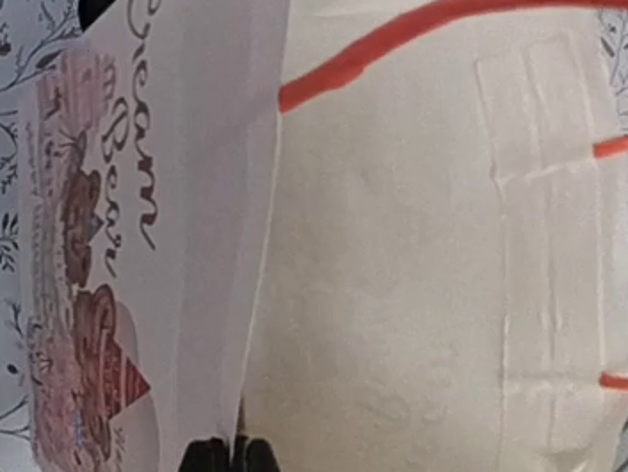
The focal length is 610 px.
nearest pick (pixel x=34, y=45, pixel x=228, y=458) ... pixel x=228, y=458
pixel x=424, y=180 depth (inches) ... 8.6
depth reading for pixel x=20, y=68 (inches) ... 18.3
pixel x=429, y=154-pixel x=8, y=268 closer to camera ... pixel x=429, y=154
